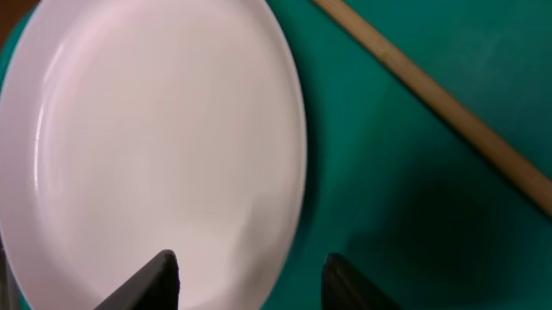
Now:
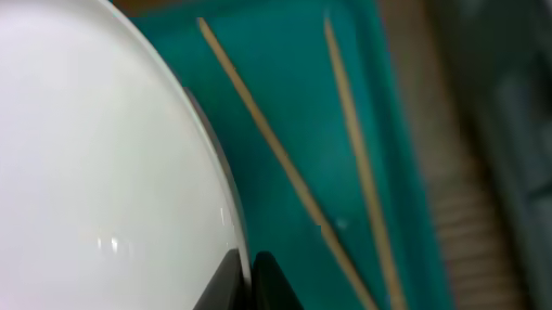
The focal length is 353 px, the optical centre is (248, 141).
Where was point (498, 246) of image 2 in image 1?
out of view
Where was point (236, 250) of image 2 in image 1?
on the gripper
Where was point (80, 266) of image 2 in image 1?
out of view
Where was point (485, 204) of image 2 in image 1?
out of view
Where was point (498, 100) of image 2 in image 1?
out of view
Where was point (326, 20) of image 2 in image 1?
out of view
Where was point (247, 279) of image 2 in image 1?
on the gripper
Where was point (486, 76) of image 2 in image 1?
out of view
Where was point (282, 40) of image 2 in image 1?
out of view
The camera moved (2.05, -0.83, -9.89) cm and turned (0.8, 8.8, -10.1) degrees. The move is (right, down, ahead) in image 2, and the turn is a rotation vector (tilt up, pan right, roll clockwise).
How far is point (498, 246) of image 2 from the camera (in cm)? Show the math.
Same point in image 1: out of view, so can't triangulate
Depth by eye ≈ 18.0 cm
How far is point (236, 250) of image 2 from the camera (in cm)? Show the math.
Same point in image 1: it moves with the camera, so can't triangulate
Depth by eye ≈ 9.2 cm
